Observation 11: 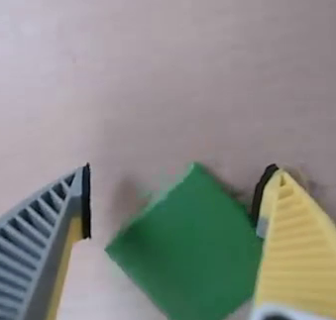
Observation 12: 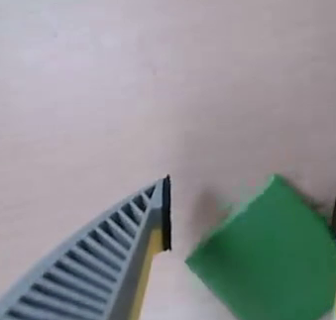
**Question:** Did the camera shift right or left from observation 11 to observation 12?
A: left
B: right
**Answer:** A

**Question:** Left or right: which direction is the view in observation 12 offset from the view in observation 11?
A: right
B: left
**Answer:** B

